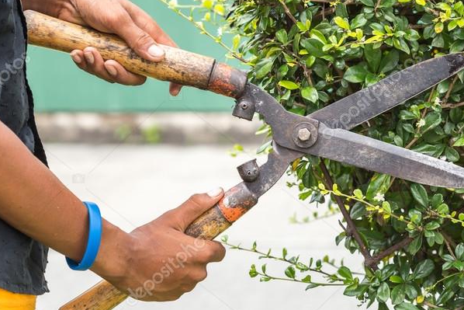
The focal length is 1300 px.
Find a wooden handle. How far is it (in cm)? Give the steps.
Location: (133, 61)
Opposite edges: (28, 25), (244, 85)
Apparent size = sqrt((244 - 28)**2 + (85 - 25)**2) = 224 px
Actual size ~ 21.4 cm
Distance from the camera = focal length * actual size / apparent size = 1300 * 21.4 / 224 = 124.2 cm
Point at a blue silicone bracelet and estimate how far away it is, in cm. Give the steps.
Location: (91, 238)
Opposite edges: (81, 269), (98, 206)
Apparent size = sqrt((98 - 81)**2 + (269 - 206)**2) = 65 px
Actual size ~ 5.8 cm
Distance from the camera = focal length * actual size / apparent size = 1300 * 5.8 / 65 = 116.0 cm
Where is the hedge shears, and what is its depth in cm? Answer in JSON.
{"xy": [282, 125], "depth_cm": 125.2}
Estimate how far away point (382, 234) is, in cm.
131.9
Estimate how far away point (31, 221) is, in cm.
111.7
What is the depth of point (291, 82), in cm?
127.3
